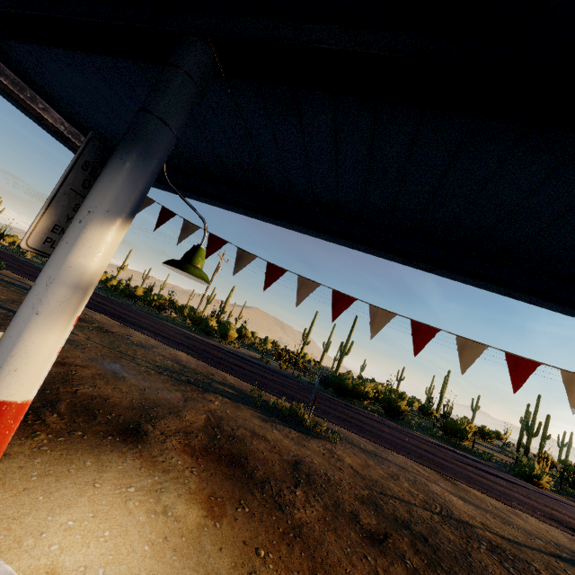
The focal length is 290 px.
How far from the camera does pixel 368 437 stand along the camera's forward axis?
10703 mm

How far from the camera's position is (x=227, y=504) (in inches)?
157

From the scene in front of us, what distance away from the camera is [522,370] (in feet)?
10.0

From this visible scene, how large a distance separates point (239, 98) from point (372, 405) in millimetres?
25434

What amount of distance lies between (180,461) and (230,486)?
872 mm

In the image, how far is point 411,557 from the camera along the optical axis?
4500 millimetres

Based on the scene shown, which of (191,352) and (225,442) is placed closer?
(225,442)

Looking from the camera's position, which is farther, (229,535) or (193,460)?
(193,460)

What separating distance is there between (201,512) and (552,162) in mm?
4995

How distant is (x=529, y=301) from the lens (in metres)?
3.40

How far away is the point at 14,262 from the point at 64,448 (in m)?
25.2

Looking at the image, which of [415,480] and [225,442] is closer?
[225,442]

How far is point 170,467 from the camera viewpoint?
4.23 meters

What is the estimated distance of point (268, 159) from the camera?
11.0 feet

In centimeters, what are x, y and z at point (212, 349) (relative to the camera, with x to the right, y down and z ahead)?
(-465, 387, 1781)

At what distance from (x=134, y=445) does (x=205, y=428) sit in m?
1.88

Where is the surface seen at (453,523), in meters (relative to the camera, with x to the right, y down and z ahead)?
(3.64, 5.18, 6.32)

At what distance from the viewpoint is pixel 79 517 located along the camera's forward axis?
2.92m

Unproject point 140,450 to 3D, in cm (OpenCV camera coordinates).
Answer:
(-222, 247, 435)

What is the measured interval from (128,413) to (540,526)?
39.0ft

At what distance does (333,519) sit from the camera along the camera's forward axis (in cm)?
470

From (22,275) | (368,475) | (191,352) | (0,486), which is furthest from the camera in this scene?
(22,275)

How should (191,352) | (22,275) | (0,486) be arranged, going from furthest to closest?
1. (22,275)
2. (191,352)
3. (0,486)
